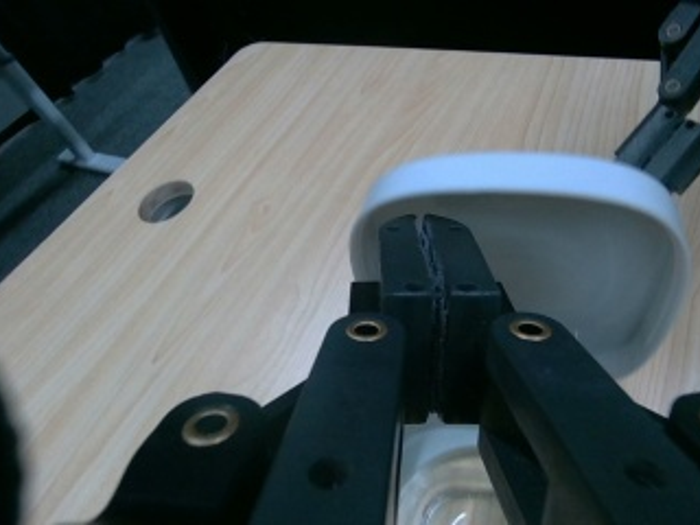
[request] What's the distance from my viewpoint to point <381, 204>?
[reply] 12.1 centimetres
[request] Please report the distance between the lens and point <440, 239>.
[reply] 10.5 centimetres
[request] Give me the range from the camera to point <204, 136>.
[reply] 46.1 centimetres
